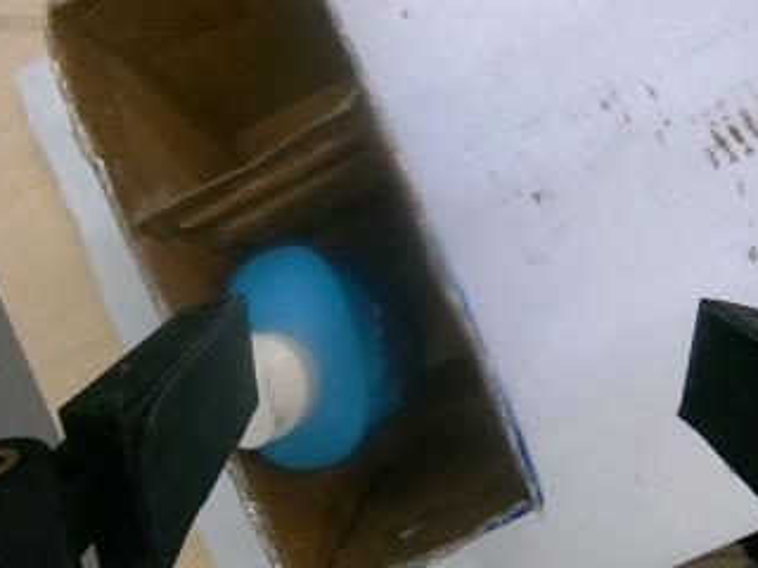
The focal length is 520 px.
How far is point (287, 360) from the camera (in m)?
0.15
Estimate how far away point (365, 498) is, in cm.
27.5
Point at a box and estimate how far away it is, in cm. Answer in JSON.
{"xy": [233, 136], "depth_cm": 34.7}
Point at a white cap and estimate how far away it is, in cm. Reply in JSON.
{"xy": [283, 360], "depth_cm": 15.4}
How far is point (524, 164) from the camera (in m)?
0.34
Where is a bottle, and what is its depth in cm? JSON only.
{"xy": [323, 339], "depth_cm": 17.6}
